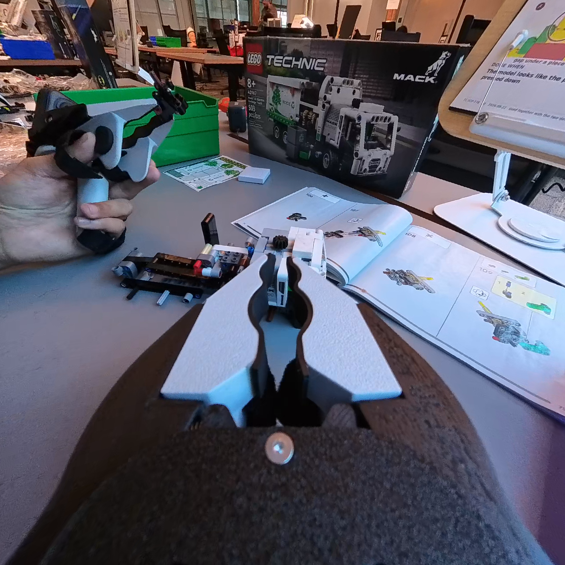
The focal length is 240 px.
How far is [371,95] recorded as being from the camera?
1.172 ft

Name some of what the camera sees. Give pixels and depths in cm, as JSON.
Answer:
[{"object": "grey table", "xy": [59, 337], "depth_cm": 20.9}, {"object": "open instruction booklet", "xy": [415, 275], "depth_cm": 27.3}, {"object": "partly built lego truck", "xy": [306, 241], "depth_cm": 20.1}, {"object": "small white block", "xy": [254, 175], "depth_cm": 44.7}, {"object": "green bin", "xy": [189, 133], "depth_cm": 47.4}, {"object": "sticker sheet", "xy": [208, 170], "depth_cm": 48.1}]

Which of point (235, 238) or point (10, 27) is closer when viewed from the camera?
point (235, 238)

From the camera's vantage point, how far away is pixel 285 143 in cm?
48.7

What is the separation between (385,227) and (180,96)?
0.883 feet

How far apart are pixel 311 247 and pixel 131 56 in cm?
114.9

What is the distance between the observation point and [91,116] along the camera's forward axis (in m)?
0.23

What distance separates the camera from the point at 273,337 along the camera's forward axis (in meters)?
0.21

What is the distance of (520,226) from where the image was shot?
1.111 feet

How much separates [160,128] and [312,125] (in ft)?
0.93

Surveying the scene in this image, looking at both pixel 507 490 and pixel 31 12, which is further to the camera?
pixel 31 12

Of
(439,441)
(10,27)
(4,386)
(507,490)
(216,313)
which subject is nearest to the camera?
(439,441)

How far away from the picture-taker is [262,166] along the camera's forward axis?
506 millimetres

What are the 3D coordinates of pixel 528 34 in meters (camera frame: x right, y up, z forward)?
(0.263, 0.267, 0.256)

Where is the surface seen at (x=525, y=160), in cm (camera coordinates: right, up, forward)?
(94.8, 47.9, 93.4)

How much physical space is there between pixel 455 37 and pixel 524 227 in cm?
622.9

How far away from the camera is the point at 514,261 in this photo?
11.98 inches

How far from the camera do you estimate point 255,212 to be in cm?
36.8
